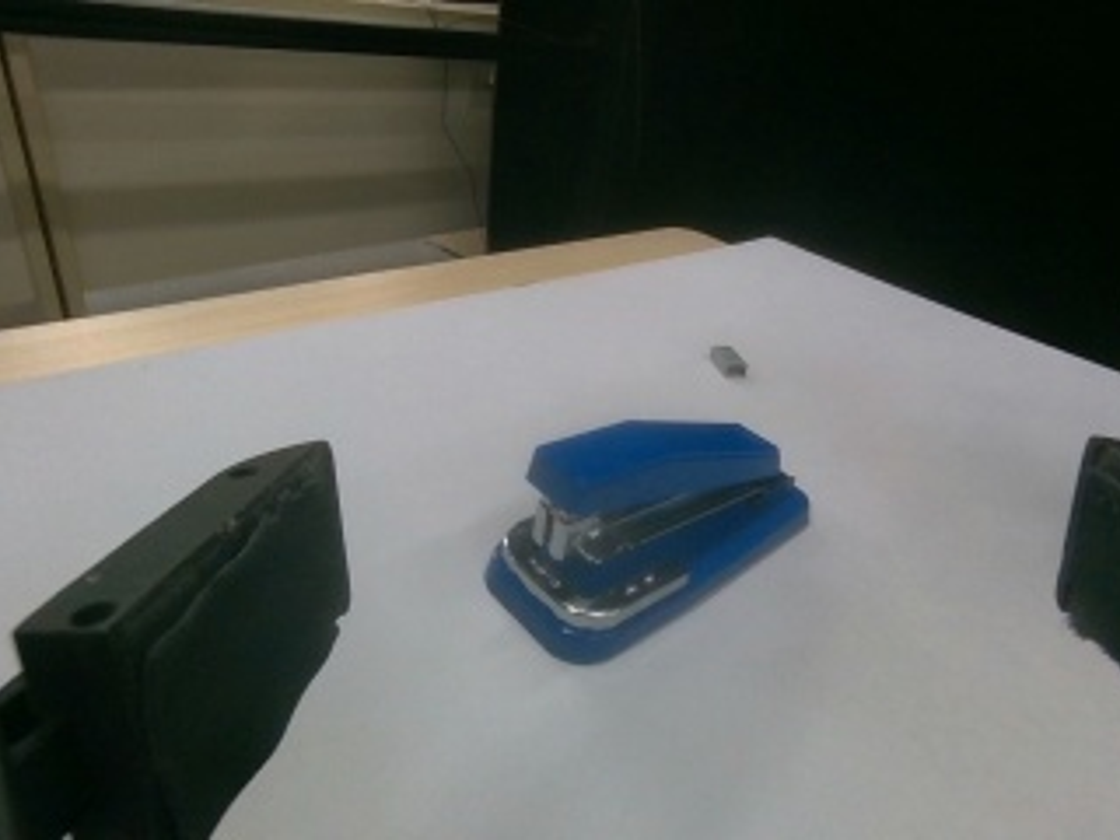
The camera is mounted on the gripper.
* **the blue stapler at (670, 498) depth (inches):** 10.4
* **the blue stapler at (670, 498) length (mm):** 112
